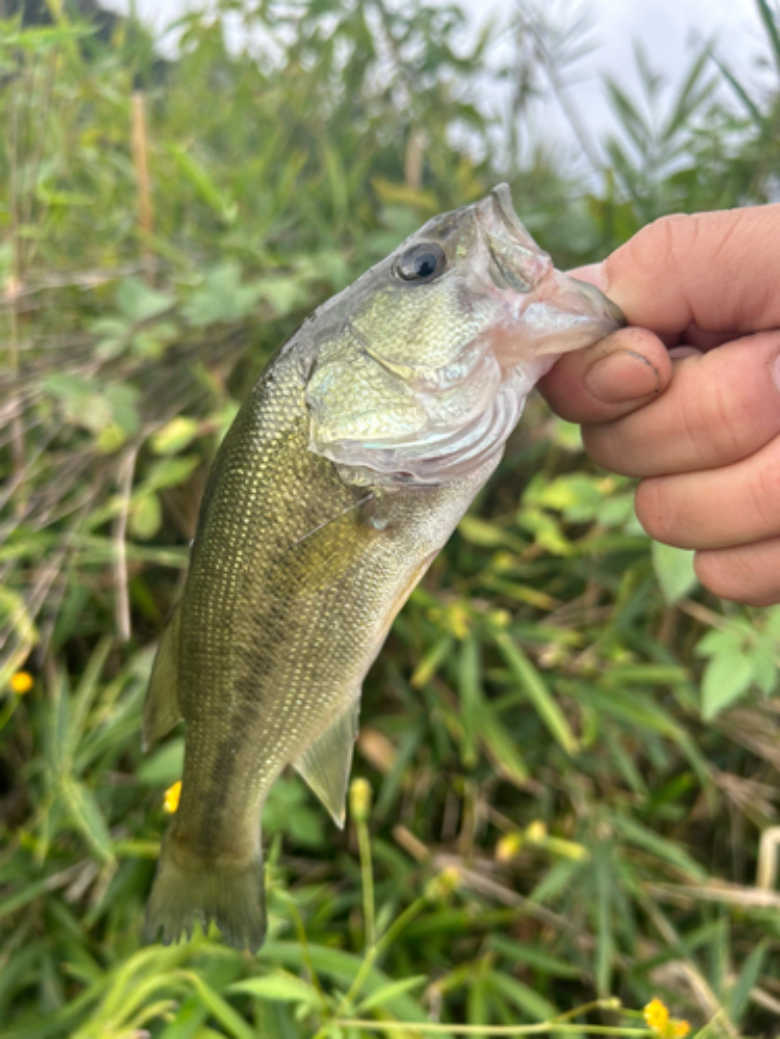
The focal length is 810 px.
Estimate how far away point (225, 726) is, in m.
0.240
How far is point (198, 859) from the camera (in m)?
0.250
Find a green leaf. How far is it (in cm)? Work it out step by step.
Position in the image: (537, 693)
Edge pixels: (500, 632), (575, 753)
Size in the image = √((575 − 500)² + (753 − 632)²) = 142 px
Actual size ≈ 6.5 cm
Distance from the camera = focal length × actual size ÷ size in the image = 810 × 6.5 ÷ 142 = 37.1 cm
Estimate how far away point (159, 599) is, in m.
0.445
